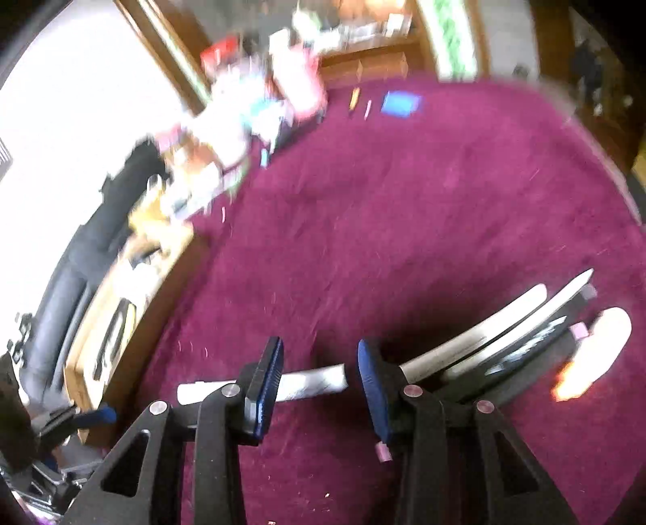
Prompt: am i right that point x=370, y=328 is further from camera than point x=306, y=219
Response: no

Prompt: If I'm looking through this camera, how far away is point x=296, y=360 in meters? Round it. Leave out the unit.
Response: 0.17

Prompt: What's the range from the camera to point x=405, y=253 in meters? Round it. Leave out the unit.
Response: 0.18

